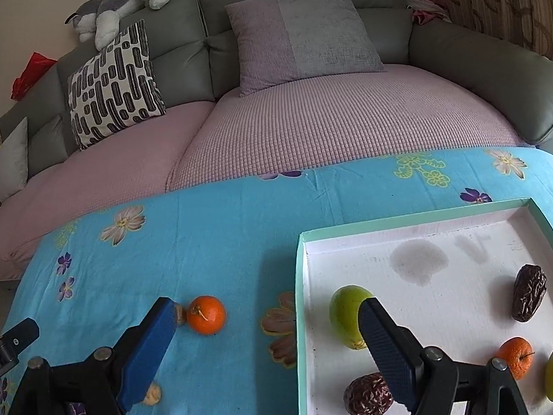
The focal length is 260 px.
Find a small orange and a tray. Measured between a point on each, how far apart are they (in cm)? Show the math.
Small orange: at (207, 314), depth ~ 20.8 cm
Tray: at (441, 271), depth ~ 19.6 cm
Difference in the image plane ~ 21.4 cm
Depth difference = 20.8 - 19.6 = 1.2 cm
Straight-line distance = sqrt(difference in the image plane**2 + depth difference**2) = sqrt(21.4**2 + 1.2**2) = 21.4 cm
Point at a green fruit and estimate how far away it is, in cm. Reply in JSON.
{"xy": [345, 303], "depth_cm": 17.1}
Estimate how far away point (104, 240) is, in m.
0.344
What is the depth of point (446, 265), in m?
0.199
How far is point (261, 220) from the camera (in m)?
0.296
